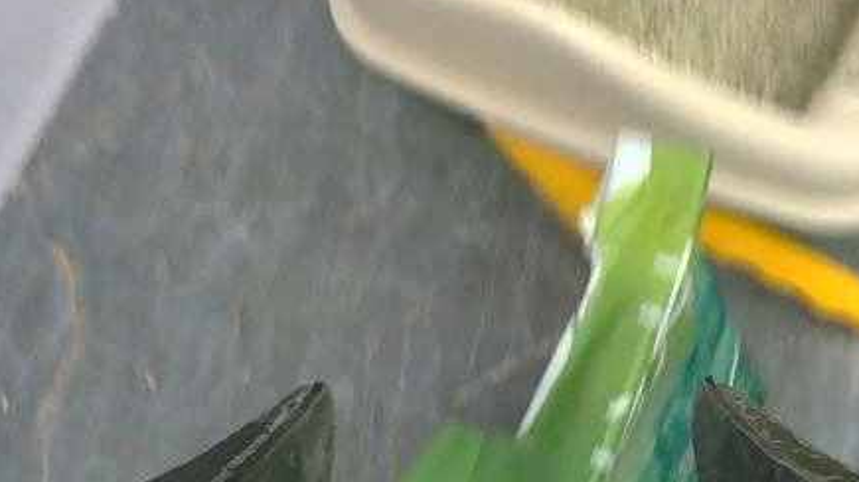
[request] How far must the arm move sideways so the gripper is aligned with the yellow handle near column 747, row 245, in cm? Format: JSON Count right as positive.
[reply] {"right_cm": 11.8}
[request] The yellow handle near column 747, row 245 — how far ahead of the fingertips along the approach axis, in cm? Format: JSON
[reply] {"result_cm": 22.2}
